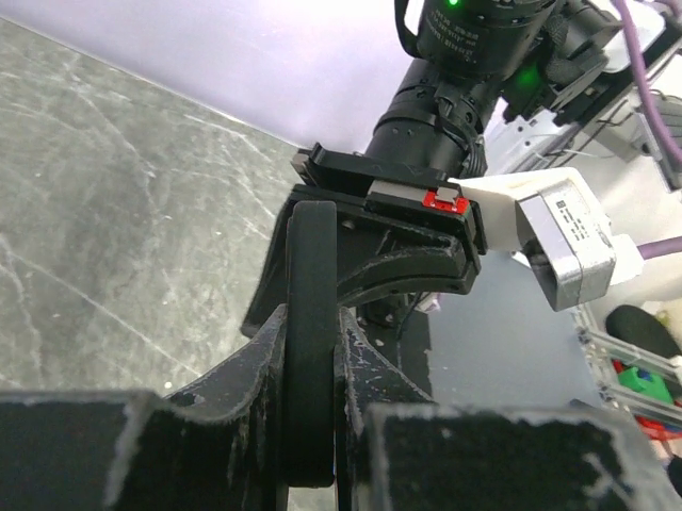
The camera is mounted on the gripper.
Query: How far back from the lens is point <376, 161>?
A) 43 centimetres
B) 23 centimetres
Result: B) 23 centimetres
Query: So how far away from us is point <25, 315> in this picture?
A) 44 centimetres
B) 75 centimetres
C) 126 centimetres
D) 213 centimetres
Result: A) 44 centimetres
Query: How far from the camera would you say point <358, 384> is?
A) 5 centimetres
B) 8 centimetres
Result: B) 8 centimetres
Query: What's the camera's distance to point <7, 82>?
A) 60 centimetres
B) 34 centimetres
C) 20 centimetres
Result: A) 60 centimetres
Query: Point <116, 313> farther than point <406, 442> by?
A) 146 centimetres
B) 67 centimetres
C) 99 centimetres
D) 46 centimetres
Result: D) 46 centimetres
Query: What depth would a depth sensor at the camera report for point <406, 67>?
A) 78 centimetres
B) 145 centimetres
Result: A) 78 centimetres
